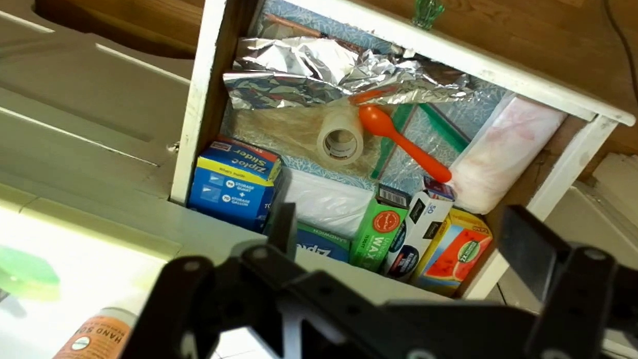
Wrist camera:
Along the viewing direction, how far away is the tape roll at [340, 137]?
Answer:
About 49.4 cm from the camera.
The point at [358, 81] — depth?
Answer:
Its depth is about 45.0 cm.
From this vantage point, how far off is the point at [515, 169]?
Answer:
45.9 cm or so.
